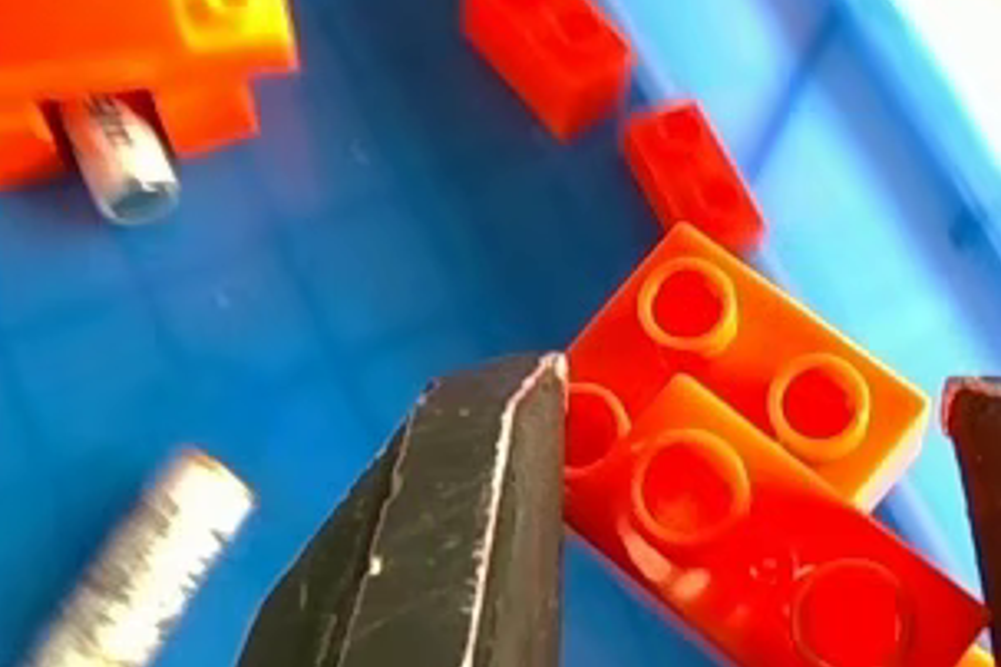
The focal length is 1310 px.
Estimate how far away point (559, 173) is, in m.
0.228
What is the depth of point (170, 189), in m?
0.212
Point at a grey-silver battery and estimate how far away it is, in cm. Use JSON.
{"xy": [123, 609], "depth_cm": 18.0}
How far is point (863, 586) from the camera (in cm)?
11.3
